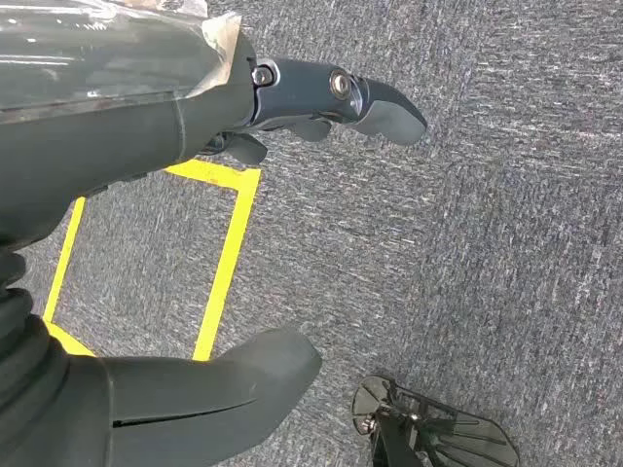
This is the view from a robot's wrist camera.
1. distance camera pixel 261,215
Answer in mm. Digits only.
528
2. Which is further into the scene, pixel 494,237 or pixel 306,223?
pixel 306,223
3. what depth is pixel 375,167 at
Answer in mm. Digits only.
473
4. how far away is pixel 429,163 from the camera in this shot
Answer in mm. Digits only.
449
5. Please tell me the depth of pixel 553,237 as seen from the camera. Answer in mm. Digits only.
396
